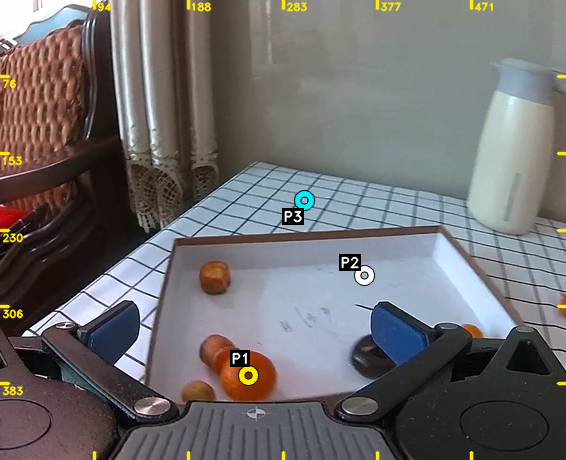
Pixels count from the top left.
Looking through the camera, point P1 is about 24.2cm away.
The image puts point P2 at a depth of 39.9cm.
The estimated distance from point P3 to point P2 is 20.9cm.
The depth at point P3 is 57.2cm.
